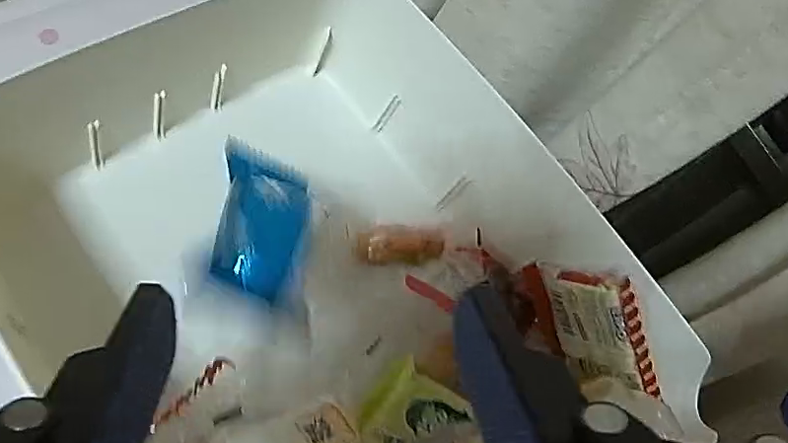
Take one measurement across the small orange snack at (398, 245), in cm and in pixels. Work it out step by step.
Actual span: about 5.1 cm
Edges: (354, 245), (451, 245)
Apparent span = 451 - 354 = 97 px
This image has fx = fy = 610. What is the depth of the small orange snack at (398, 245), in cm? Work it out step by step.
Distance = focal length * actual span / apparent span = 610 * 5.1 / 97 = 32.1 cm
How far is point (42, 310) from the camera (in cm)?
25.1
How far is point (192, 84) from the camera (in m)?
0.305
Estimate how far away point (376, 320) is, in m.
0.283
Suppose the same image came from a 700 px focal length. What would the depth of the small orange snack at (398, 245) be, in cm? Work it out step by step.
Distance = focal length * actual span / apparent span = 700 * 5.1 / 97 = 36.8 cm
